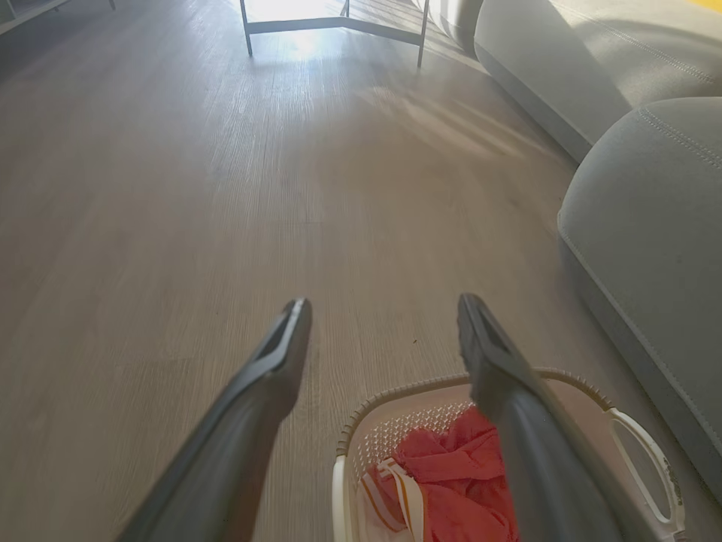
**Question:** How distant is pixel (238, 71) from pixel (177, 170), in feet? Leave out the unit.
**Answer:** 2.2

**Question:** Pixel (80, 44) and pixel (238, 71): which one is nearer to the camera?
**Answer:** pixel (238, 71)

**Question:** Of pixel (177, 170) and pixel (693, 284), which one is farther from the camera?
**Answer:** pixel (177, 170)

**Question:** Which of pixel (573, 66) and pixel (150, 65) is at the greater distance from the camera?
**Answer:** pixel (150, 65)

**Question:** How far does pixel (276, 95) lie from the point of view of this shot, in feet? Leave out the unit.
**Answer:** 4.1

